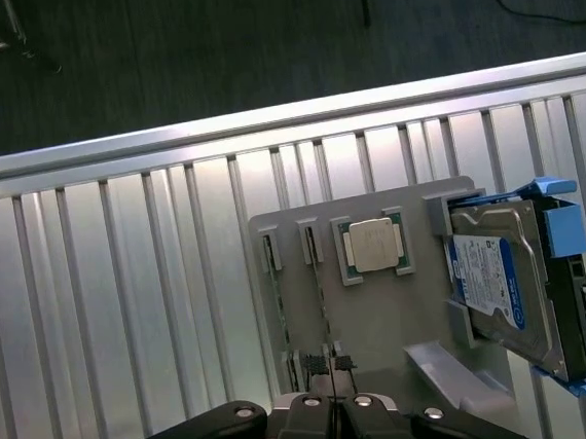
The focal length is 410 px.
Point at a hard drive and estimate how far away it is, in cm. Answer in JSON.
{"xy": [522, 290], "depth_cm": 24.0}
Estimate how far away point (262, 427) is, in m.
0.10
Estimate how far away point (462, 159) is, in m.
0.37
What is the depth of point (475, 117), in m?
0.38
